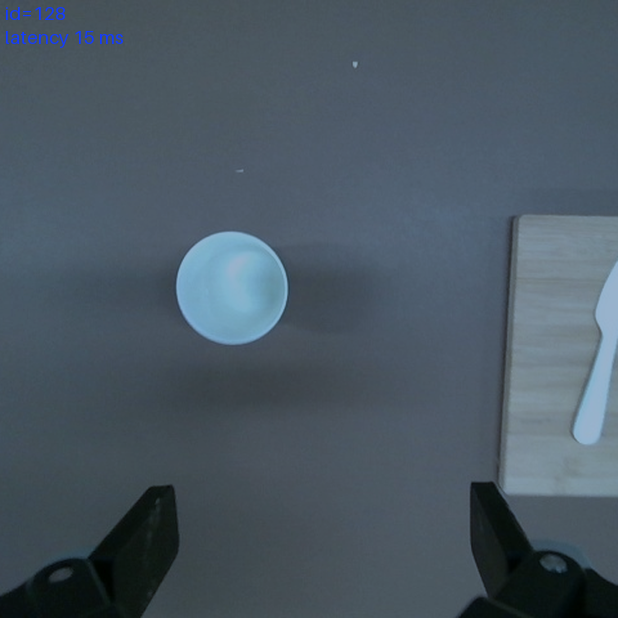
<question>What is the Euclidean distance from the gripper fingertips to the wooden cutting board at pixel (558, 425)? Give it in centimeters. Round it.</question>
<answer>Estimated at 32 cm.</answer>
